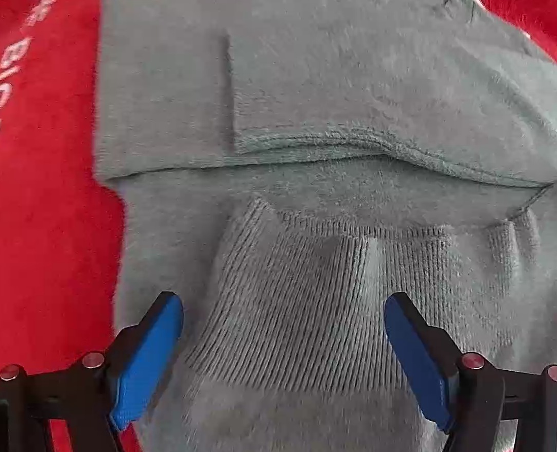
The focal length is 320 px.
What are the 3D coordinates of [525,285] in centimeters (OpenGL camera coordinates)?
(14.8, -3.8, -14.6)

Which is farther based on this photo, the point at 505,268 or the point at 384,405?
the point at 505,268

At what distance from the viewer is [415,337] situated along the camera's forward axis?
8.6 cm

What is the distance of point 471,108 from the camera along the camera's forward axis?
0.167m

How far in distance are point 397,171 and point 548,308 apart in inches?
5.47

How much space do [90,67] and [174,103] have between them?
3.26 inches

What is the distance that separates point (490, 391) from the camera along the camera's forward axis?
0.190 feet

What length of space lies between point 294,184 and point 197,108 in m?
0.061

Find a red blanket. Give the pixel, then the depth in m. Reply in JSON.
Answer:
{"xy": [38, 220], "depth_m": 0.139}

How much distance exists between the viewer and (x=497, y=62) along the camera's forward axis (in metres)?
0.184

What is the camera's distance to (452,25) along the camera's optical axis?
0.205 meters

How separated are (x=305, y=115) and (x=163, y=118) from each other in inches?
2.72

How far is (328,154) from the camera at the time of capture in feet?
0.486

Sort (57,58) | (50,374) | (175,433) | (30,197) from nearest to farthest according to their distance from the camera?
1. (50,374)
2. (175,433)
3. (30,197)
4. (57,58)

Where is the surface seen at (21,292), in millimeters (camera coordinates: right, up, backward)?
(-142, -39, -131)

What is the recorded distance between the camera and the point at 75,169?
0.481ft

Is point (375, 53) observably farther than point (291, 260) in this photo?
Yes

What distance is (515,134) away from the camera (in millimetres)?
168
